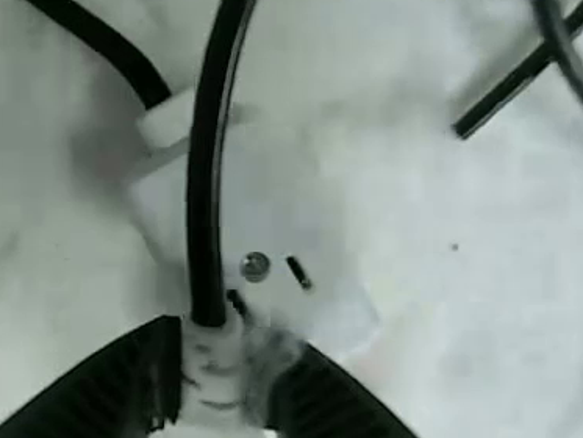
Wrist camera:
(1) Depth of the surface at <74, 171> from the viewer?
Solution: Around 0.135 metres.
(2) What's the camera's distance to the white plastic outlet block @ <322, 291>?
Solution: Around 0.128 metres.
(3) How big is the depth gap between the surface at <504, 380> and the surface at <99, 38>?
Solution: Around 0.035 metres.
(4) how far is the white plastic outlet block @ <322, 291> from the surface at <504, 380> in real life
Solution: Around 0.060 metres.
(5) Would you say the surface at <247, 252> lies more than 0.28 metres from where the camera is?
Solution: No.
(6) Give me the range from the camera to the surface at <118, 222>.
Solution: Around 0.139 metres.
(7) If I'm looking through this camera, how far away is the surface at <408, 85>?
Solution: Around 0.144 metres.
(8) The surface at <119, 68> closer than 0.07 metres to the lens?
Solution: No.
